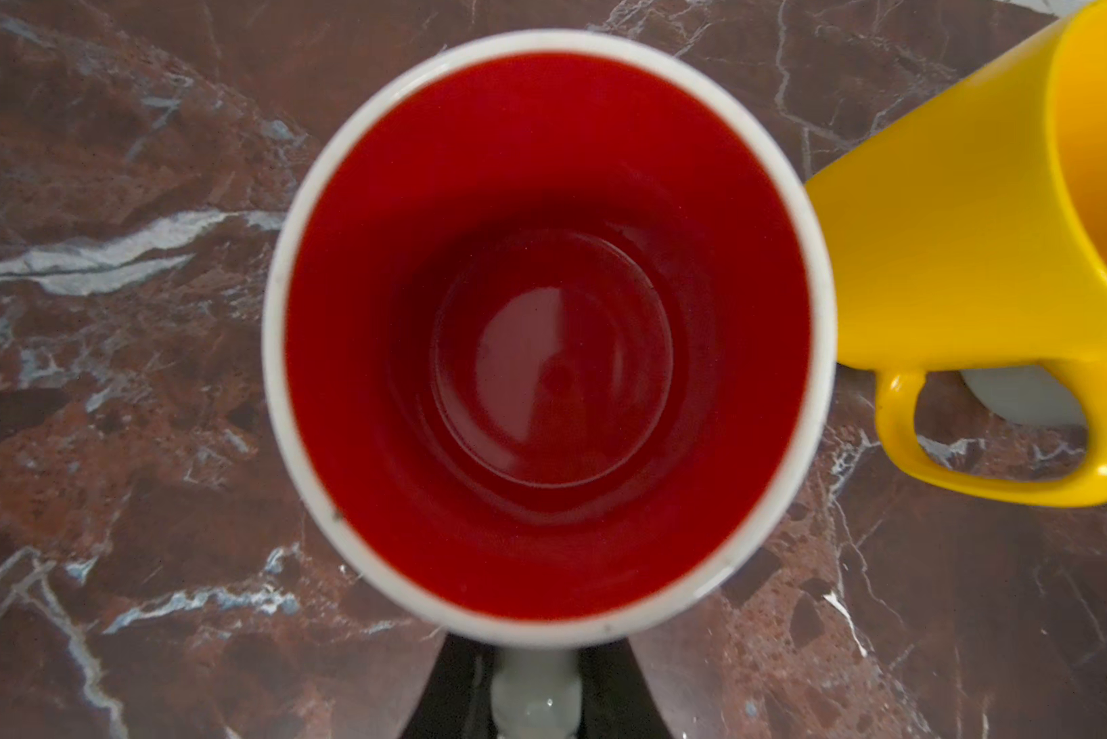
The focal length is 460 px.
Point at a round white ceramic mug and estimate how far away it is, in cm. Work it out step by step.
Location: (535, 686)
Endpoints: (337, 549), (761, 126)
Size in the image = sqrt((761 - 337)**2 + (549 - 126)**2) = 599 px
Actual size ~ 8.3 cm
Depth = focal length * actual size / size in the image = 460 * 8.3 / 599 = 6.4 cm
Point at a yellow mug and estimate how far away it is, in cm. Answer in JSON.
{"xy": [1004, 218], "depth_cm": 10.5}
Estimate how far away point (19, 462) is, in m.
0.143
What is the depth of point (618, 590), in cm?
6.7
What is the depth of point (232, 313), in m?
0.159
